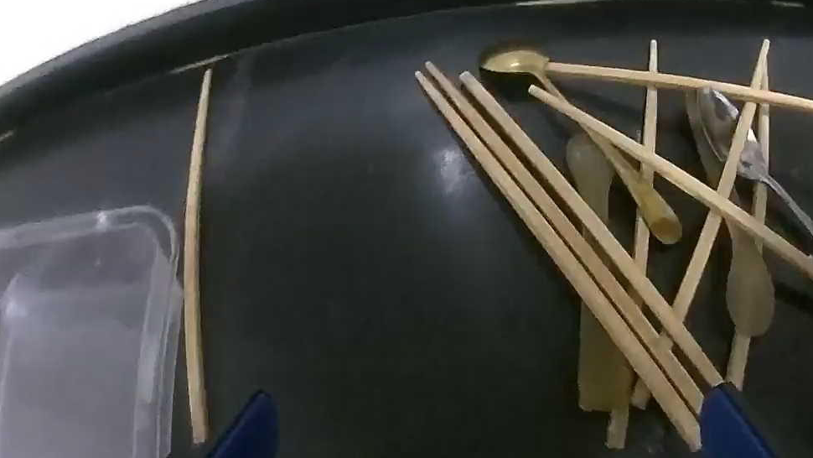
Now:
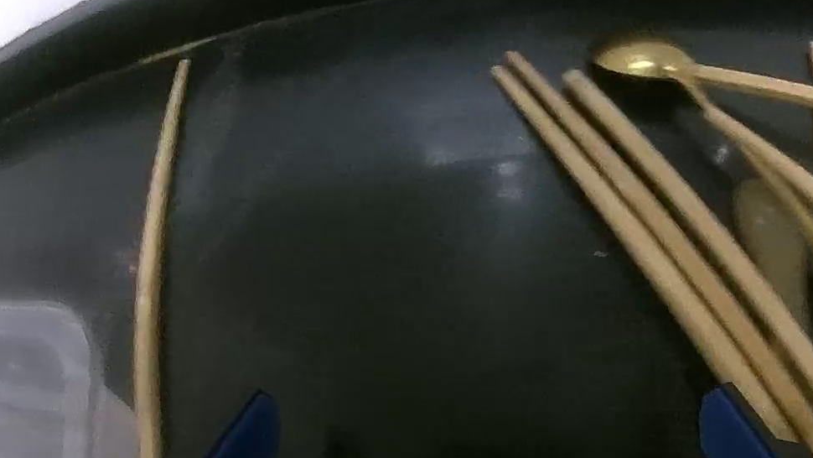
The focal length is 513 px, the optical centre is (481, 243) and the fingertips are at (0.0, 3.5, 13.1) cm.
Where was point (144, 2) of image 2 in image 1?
[177, 28]
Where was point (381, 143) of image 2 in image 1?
[353, 125]
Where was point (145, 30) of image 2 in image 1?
[174, 48]
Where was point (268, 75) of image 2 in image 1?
[270, 81]
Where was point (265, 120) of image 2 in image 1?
[268, 113]
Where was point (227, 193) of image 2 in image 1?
[242, 166]
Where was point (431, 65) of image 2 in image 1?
[385, 72]
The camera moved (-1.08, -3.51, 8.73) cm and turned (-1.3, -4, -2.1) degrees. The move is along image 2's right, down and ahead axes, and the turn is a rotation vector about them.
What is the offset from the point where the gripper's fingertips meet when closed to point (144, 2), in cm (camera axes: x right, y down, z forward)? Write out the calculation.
In image 1: (177, 28)
Lens distortion: too large to triangulate
Depth by eye ≈ 18.5 cm
Right of the camera ≈ -16.0 cm
Down from the camera ≈ -11.5 cm
From the fingertips = (right, down, depth) − fingertips = (-16.0, -11.5, 18.5) − (0.0, 3.5, 13.1) = (-16.0, -15.0, 5.4) cm
Would closing now pinch that exact spot? no
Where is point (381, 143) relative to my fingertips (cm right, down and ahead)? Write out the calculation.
In image 1: (353, 125)
Lens distortion: too large to triangulate
Depth by eye ≈ 16.7 cm
Right of the camera = (x − centre x) × depth ÷ focal length = (381 − 481) × 16.7 ÷ 513 = -3.3 cm
Down from the camera = (y − centre y) × depth ÷ focal length = (143 − 243) × 16.7 ÷ 513 = -3.3 cm
From the fingertips = (right, down, depth) − fingertips = (-3.3, -3.3, 16.7) − (0.0, 3.5, 13.1) = (-3.3, -6.8, 3.6) cm
Would closing now pinch that exact spot? no
